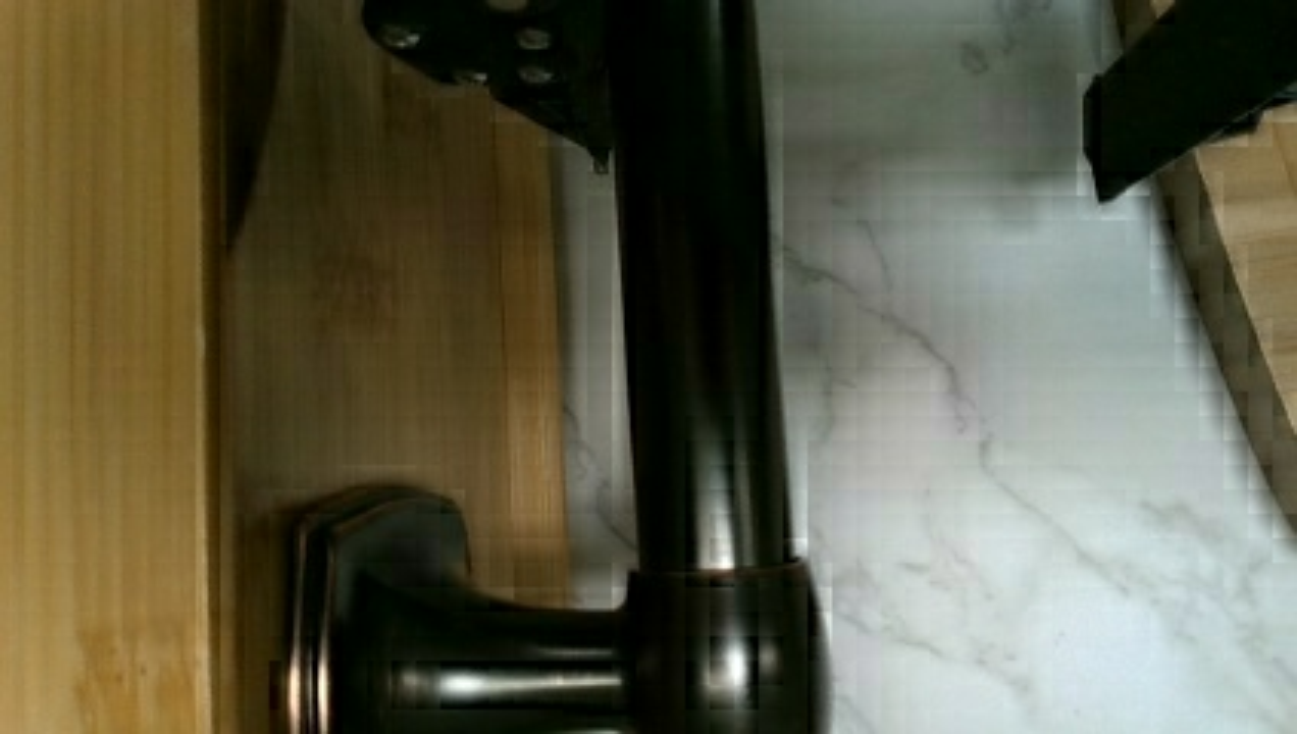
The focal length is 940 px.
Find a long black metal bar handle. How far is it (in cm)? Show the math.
Position in the image: (683, 41)
Edges: (625, 289), (769, 280)
Size in pixels = sqrt((769 - 625)**2 + (289 - 280)**2) = 144 px
Real size ~ 1.9 cm
Distance from the camera = focal length * real size / size in pixels = 940 * 1.9 / 144 = 12.4 cm
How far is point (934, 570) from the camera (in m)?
0.201
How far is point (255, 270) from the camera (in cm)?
10.9
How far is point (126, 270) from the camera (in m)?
0.091
